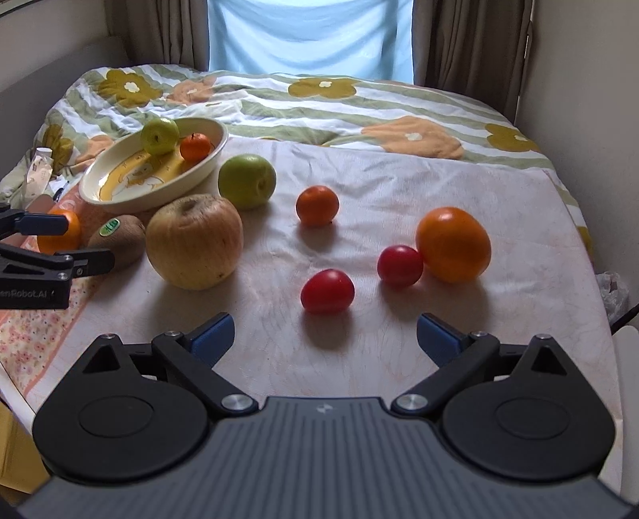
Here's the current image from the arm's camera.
To line the small orange seen at 453,244 up horizontally with the green apple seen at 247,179 in the image, which way should it not slide, left or right? -> right
If a spotlight sweeping sideways lit the green apple first and then the small orange seen at 453,244, which way was it moving, right or left? -> right
If the picture loses rows of pixels from its bottom, does the green apple outlast the red tomato seen at 329,292? -> yes
